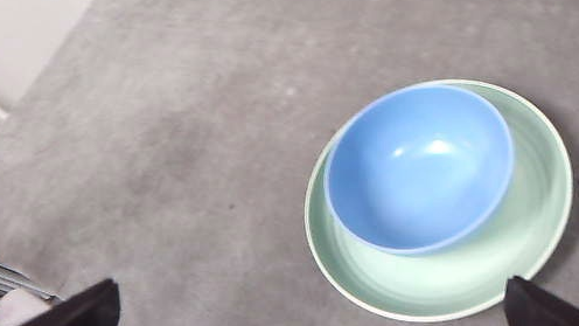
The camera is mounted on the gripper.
In this image, the blue bowl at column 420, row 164 sits on the gripper's right.
In the gripper's forward direction, the gap from the tips to the green plate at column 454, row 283 measures 8 in.
The left/right displacement of the green plate relative to the tool tip is 4 in to the right.
